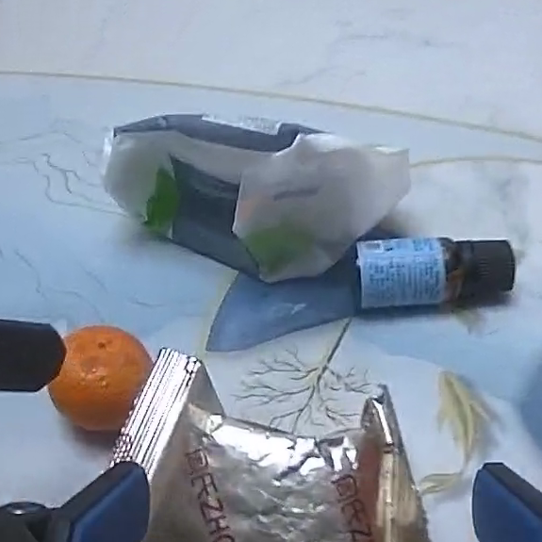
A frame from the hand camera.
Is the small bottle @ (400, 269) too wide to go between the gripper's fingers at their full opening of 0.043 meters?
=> No
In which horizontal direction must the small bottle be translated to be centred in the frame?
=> left
